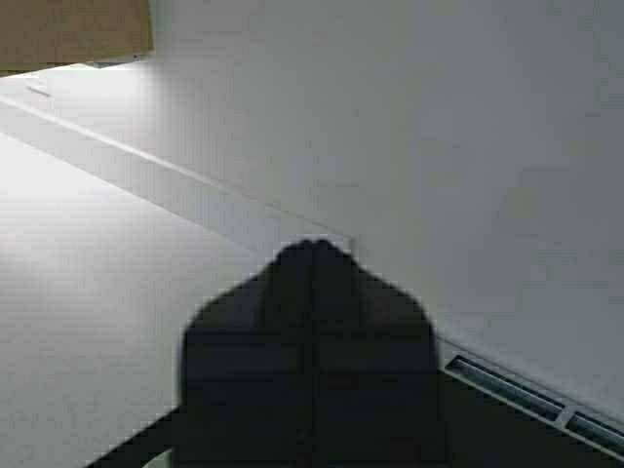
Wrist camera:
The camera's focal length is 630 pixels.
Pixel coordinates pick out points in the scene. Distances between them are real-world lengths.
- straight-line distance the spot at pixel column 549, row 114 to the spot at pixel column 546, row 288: 21.1 cm.
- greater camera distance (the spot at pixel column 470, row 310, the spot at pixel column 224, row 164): The spot at pixel column 224, row 164.
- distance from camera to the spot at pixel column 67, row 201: 118.3 cm.
